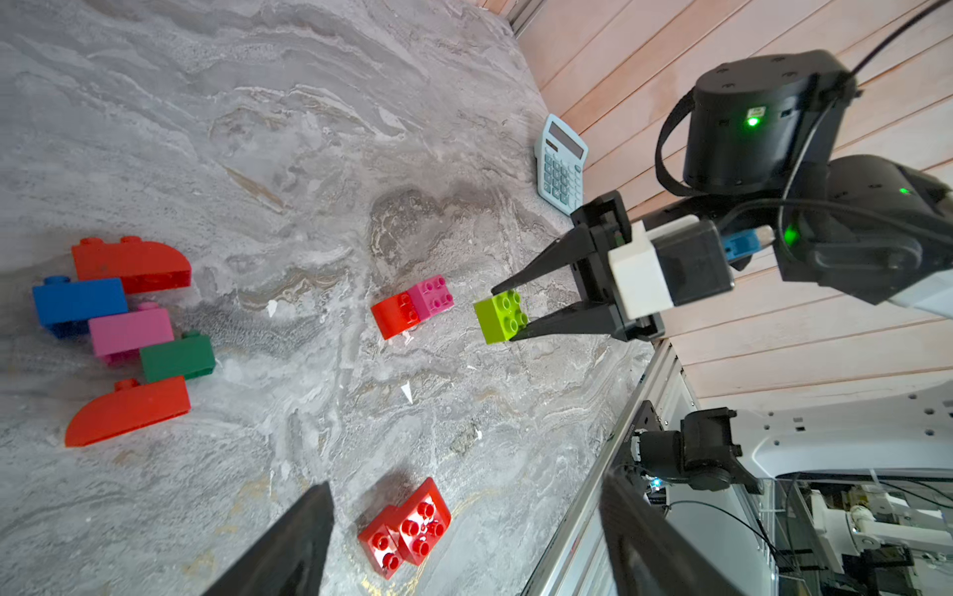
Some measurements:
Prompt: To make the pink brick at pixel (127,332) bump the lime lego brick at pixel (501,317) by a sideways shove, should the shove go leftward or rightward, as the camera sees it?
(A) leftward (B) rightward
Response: B

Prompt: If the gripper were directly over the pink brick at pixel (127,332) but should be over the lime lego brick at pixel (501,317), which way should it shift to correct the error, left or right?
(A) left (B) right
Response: B

